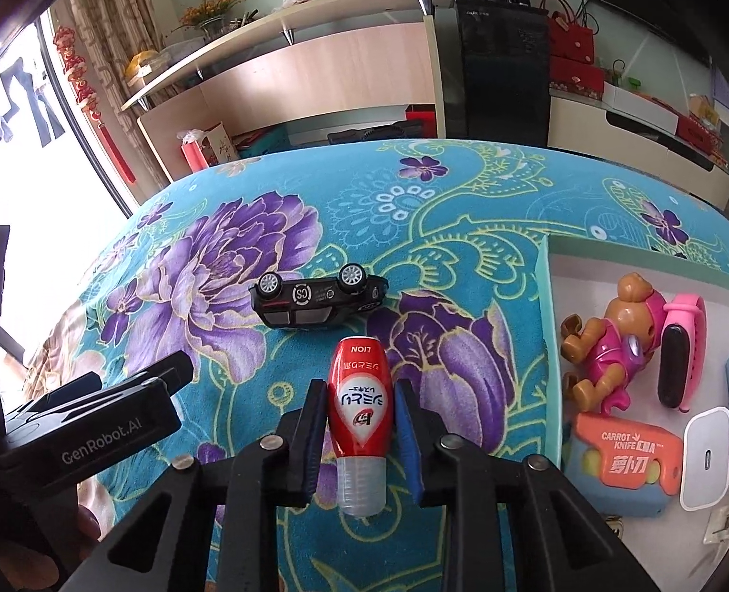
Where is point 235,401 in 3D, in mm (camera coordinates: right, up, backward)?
(-69, -56, -137)

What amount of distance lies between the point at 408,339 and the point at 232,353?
10.2 cm

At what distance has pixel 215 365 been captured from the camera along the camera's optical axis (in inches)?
6.12

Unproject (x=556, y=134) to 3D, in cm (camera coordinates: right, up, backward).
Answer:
(76.4, 65.6, -84.3)

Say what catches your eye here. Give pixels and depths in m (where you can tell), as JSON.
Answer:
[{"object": "toy dog", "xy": [611, 338]}, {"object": "orange carrot knife", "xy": [628, 457]}, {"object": "shallow green-rimmed tray", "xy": [547, 319]}, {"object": "black toy car", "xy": [318, 300], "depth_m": 0.140}, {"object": "white charger", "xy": [706, 457]}, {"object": "pink watch", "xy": [680, 352]}]

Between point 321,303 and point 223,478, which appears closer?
point 223,478

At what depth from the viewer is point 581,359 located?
3.62 inches

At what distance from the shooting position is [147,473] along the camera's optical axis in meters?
0.11

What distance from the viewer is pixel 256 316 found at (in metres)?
0.17

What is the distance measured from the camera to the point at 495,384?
0.404ft

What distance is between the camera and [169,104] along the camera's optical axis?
94.7cm

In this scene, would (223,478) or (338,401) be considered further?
(338,401)

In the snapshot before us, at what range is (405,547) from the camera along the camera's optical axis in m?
0.08

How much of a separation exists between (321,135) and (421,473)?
1699 mm

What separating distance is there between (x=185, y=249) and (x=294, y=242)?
0.12 metres

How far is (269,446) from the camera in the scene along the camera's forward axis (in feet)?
0.23

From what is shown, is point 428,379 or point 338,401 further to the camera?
point 428,379

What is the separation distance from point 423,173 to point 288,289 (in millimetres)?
163
